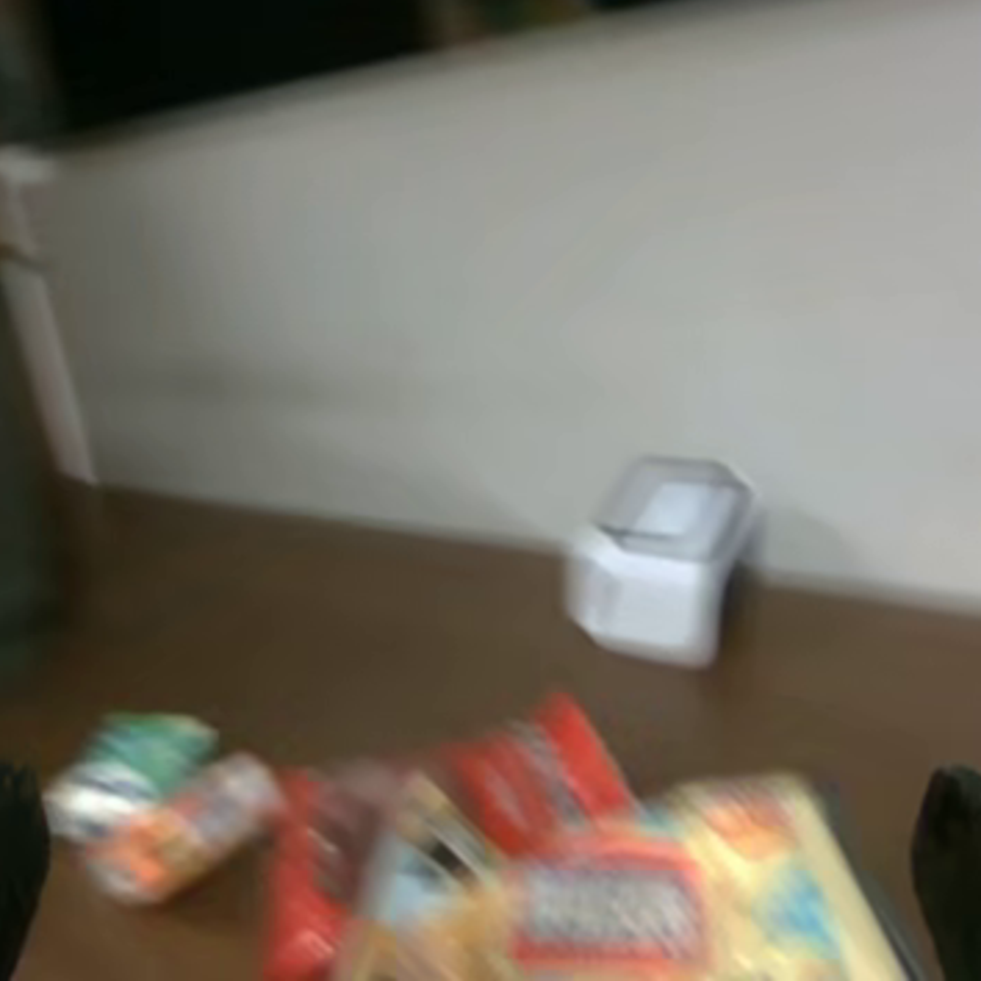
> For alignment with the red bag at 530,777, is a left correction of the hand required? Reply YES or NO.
NO
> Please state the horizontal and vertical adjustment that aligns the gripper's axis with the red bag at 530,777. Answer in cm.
right 2.3 cm; down 22.3 cm
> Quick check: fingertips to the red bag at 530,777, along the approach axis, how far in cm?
24.5 cm
